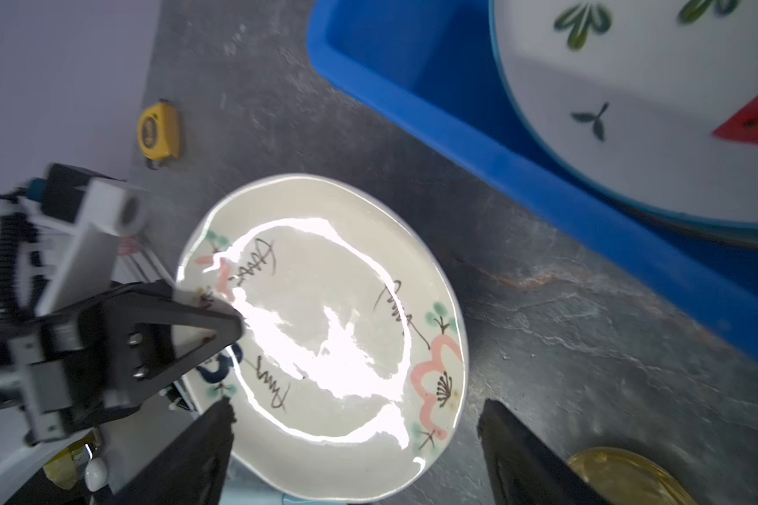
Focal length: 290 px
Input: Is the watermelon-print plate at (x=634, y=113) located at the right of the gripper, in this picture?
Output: yes
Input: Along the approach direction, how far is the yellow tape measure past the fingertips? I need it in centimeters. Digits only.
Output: 31.1
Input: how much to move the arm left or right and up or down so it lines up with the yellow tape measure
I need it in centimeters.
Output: left by 23.2; up by 5.1
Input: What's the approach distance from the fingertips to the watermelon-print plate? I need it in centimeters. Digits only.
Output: 8.0
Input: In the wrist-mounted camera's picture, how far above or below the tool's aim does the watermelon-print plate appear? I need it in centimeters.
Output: up by 8.0
